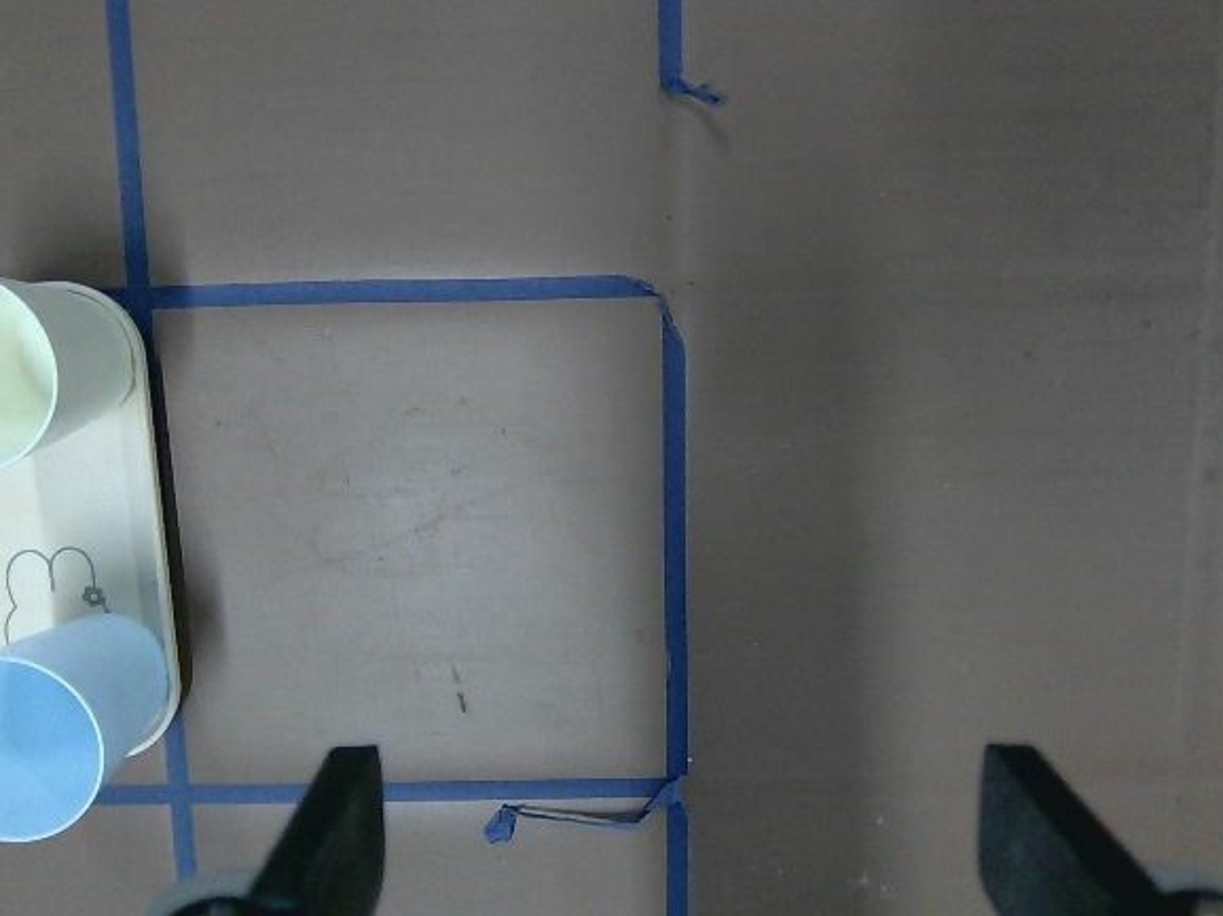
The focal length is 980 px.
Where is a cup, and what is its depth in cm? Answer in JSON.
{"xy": [39, 720], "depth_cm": 44.4}
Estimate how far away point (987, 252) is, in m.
0.436
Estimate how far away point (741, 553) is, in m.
0.457
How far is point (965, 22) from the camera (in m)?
0.423
